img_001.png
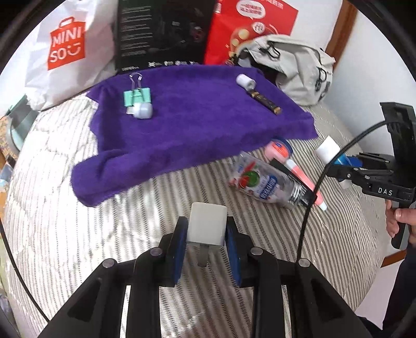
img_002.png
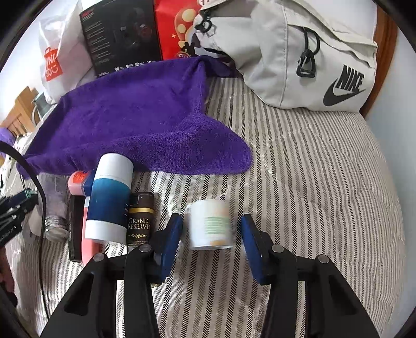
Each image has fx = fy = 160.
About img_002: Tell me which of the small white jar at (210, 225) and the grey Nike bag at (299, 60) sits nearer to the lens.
Pretty sure it's the small white jar.
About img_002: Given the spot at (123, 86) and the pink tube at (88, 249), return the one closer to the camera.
The pink tube at (88, 249) is closest.
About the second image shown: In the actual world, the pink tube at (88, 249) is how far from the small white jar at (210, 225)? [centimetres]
Looks like 10.9 cm.
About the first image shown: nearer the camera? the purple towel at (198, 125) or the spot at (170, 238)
Closer: the spot at (170, 238)
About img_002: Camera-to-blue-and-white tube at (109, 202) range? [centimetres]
Roughly 10.2 cm.
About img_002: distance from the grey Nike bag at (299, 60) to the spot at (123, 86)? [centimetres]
It's about 29.6 cm.
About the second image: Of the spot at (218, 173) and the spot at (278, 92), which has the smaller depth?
That's the spot at (218, 173).
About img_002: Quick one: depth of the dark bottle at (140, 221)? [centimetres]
The depth is 11.4 cm.
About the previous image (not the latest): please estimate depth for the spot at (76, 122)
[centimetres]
About 19.1 cm.
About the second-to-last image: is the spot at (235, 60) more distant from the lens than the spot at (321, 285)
yes
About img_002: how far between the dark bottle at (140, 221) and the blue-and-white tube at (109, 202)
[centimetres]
2.9 cm
